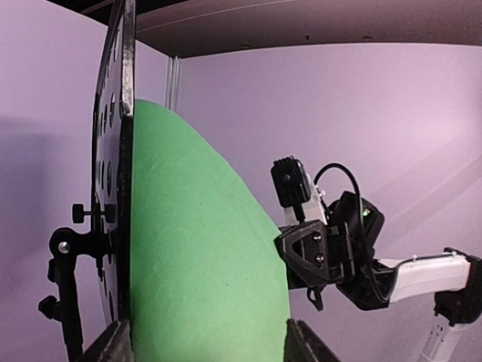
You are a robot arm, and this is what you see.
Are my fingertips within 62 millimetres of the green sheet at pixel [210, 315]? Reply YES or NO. YES
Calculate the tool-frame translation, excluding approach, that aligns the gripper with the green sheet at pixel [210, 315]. 1 millimetre to the right and 25 millimetres down
